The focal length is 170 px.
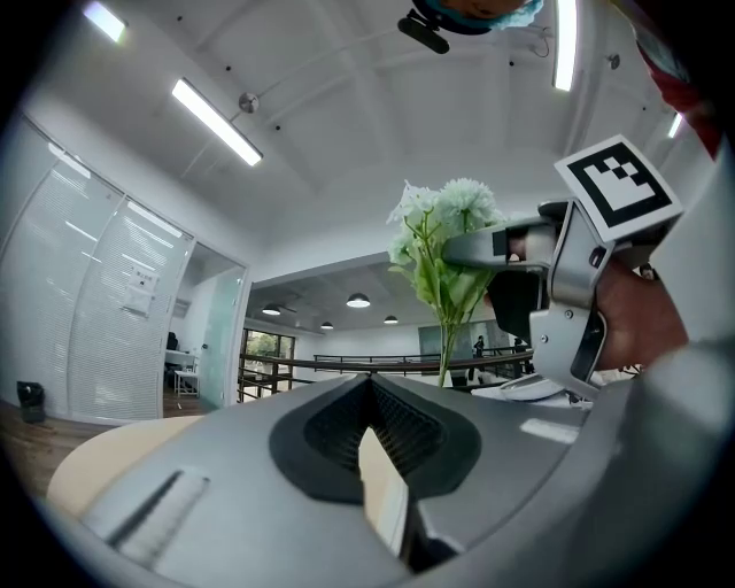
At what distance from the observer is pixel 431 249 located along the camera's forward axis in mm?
180

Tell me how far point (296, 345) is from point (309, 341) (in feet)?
2.533

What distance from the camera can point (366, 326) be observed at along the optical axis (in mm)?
7385

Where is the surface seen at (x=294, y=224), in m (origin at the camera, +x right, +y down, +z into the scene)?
(-1.262, -1.171, 2.779)

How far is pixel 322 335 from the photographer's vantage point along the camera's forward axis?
25.981 ft

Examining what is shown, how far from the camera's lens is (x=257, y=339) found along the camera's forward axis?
21.364ft

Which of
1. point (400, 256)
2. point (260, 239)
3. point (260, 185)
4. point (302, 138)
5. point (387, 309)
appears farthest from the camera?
point (387, 309)

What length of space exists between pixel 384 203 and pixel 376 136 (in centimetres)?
105.0

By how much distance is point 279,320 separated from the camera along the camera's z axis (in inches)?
230.11

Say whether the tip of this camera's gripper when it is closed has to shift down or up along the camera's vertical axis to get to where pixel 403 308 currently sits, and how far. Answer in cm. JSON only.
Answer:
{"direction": "down", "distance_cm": 64.8}

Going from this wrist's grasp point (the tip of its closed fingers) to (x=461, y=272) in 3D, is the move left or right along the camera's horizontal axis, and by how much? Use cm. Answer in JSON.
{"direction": "right", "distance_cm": 8.7}

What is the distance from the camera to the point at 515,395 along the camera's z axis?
0.685 metres

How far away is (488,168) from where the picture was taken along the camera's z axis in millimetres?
1758

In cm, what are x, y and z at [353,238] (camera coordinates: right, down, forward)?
(-18.0, -68.4, 215.6)

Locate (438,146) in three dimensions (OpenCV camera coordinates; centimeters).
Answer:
(106.0, -217.6, 203.6)

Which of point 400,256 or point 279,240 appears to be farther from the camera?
point 279,240

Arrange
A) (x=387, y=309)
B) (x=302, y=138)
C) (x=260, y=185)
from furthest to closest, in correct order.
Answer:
(x=387, y=309)
(x=260, y=185)
(x=302, y=138)

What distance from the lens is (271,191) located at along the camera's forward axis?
254.1 cm

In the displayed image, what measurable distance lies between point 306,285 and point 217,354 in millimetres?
3970

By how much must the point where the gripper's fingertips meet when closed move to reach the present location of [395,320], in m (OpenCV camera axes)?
(1.051, 1.041, 6.244)

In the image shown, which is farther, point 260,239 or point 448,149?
point 260,239

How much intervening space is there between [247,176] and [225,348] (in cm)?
274.3

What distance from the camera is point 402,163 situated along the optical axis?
7.544 feet

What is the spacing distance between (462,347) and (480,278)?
24.804 feet

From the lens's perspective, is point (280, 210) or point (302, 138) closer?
point (302, 138)

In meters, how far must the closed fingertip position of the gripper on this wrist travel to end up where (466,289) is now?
0.115

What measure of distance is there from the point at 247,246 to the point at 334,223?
1.630m
